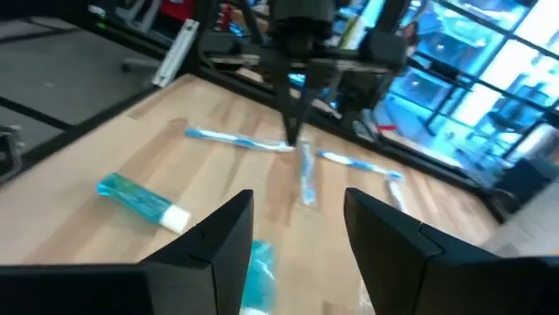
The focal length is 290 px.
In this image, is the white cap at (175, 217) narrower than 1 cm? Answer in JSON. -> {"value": false}
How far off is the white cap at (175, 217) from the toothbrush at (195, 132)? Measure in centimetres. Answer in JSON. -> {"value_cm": 18.2}
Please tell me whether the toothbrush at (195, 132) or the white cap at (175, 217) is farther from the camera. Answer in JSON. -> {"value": "toothbrush"}
